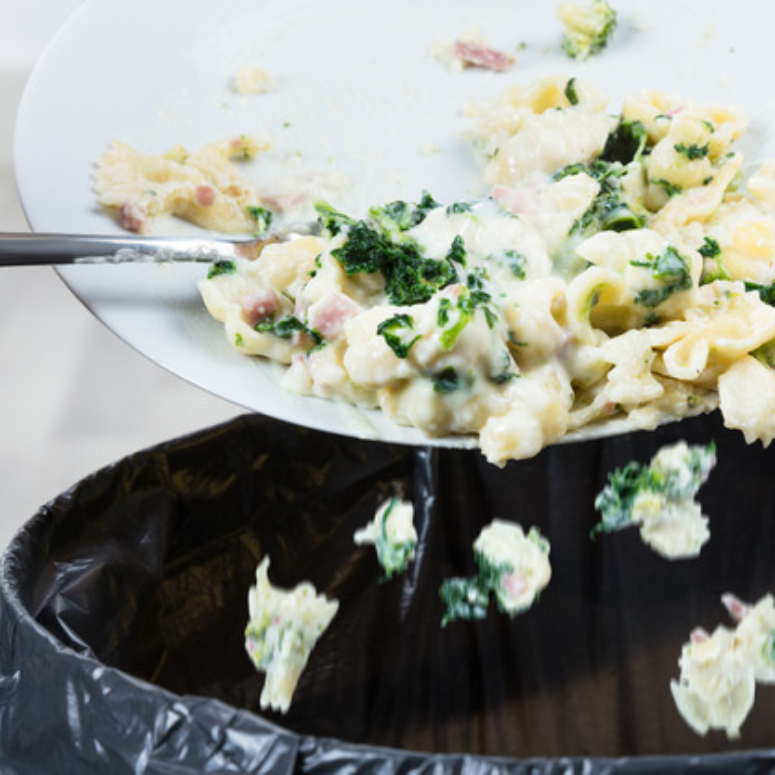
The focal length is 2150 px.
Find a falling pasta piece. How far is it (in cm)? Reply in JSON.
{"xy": [283, 634], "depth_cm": 74.3}
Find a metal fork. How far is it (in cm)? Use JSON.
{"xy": [93, 248], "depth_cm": 60.6}
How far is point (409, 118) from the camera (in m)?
0.713
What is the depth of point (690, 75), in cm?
73.7
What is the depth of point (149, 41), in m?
0.696
